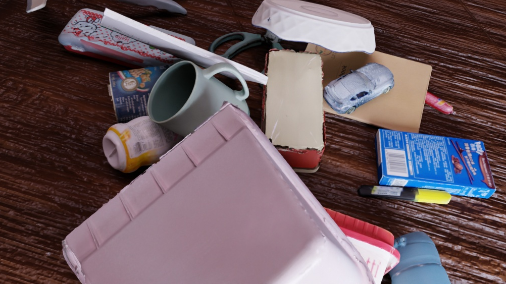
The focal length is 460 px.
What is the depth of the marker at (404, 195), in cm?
61.8
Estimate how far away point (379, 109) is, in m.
0.733
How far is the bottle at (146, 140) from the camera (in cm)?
59.5
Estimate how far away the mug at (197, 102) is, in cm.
57.9
